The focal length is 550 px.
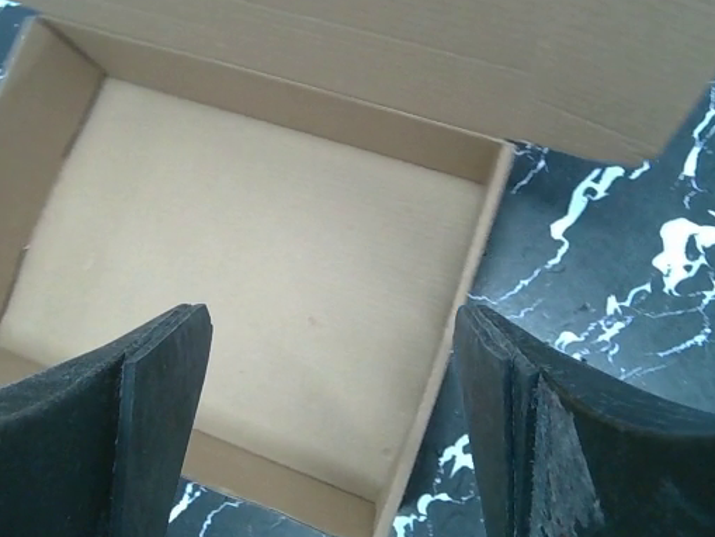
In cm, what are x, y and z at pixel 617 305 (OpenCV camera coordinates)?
(13.1, 1.9, 27.9)

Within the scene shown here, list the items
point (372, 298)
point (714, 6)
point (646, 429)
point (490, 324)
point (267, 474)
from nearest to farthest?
point (646, 429) → point (490, 324) → point (714, 6) → point (267, 474) → point (372, 298)

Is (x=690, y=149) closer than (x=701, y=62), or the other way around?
(x=701, y=62)

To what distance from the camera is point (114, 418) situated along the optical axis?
0.093m

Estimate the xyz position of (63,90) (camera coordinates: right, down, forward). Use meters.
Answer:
(-0.182, -0.110, 0.338)

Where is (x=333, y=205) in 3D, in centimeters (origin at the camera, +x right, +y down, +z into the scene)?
(-1.4, -3.6, 32.1)

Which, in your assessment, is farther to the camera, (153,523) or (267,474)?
(267,474)

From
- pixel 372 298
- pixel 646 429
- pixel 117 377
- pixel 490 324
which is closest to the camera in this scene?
pixel 646 429

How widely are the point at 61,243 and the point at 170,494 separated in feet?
0.926

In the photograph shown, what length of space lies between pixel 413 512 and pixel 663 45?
23.0 cm

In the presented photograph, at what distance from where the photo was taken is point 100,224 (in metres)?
0.351

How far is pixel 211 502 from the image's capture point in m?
0.300

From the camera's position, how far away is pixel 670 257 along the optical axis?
278mm

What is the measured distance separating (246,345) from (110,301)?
9.5 cm

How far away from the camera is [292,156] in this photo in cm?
33.3

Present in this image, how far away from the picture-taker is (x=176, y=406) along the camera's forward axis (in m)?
0.125

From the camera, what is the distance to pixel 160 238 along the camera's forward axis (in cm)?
34.0

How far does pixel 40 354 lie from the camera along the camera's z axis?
1.118ft

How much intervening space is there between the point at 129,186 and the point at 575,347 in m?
0.282

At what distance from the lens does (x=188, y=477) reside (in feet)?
0.815

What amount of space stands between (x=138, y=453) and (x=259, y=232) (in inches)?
9.13

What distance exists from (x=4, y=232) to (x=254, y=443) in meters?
0.199

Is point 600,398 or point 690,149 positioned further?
point 690,149
